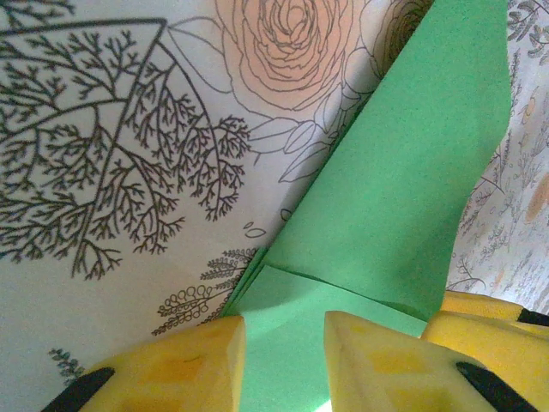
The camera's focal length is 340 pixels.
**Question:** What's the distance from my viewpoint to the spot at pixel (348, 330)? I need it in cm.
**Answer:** Roughly 7.8 centimetres.

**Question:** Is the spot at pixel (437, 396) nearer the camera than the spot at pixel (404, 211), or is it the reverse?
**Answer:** The spot at pixel (437, 396) is nearer.

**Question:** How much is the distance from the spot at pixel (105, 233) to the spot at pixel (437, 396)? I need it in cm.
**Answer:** ~6.7 centimetres

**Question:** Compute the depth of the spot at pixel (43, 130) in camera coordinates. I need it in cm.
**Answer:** Looks like 5.1 centimetres.

